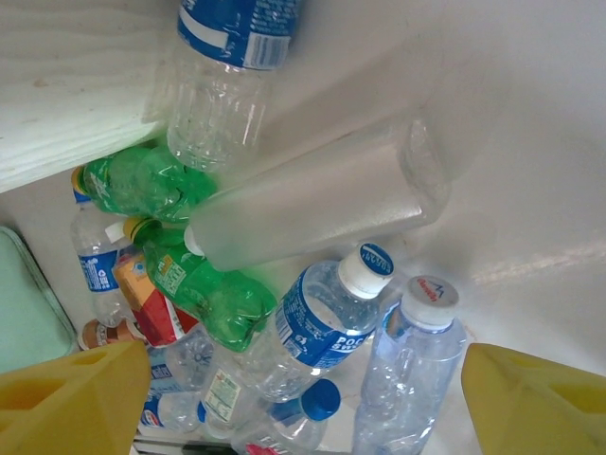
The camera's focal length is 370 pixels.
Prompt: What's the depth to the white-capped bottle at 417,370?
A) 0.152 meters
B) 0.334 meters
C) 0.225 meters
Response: C) 0.225 meters

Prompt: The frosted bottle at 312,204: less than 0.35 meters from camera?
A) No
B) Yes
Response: B) Yes

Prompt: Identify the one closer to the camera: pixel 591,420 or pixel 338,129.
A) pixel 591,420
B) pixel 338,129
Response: A) pixel 591,420

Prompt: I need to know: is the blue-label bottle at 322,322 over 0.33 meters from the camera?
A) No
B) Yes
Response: A) No

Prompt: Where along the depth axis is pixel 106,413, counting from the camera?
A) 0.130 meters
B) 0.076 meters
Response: B) 0.076 meters

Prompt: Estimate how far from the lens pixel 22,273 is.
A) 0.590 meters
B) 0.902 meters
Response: A) 0.590 meters

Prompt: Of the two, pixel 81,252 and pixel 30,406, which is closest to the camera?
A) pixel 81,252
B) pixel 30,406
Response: B) pixel 30,406

